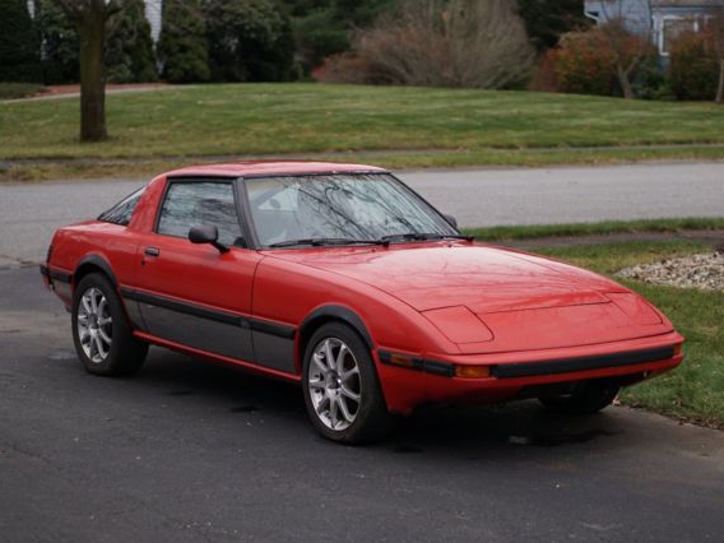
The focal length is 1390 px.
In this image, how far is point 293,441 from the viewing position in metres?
6.93

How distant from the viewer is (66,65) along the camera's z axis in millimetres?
45714

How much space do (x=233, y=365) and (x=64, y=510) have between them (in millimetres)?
2008

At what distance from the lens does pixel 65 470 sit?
20.9 ft

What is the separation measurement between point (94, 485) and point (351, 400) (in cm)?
136

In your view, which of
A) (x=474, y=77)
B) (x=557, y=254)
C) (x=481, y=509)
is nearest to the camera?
(x=481, y=509)

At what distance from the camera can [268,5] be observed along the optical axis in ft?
168

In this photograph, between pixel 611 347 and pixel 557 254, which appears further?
pixel 557 254

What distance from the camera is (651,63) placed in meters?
52.0

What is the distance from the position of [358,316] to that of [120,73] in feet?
133

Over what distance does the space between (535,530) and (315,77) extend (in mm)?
59130

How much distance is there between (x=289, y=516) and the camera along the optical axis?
18.5 feet

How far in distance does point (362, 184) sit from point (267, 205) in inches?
25.5

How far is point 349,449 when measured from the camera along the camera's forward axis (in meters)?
6.75

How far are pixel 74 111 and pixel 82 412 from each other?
2926cm

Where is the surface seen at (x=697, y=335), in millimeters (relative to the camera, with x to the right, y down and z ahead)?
(2229, 427, 9252)

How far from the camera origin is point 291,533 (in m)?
5.41

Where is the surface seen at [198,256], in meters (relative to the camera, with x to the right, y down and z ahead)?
(-0.92, -0.08, 7.85)

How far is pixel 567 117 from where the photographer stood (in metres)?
37.4

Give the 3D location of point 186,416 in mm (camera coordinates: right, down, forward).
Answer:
(-950, 784, 7561)

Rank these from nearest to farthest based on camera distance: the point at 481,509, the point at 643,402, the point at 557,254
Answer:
the point at 481,509 < the point at 643,402 < the point at 557,254

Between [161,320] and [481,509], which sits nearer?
[481,509]

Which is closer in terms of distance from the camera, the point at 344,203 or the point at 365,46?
the point at 344,203
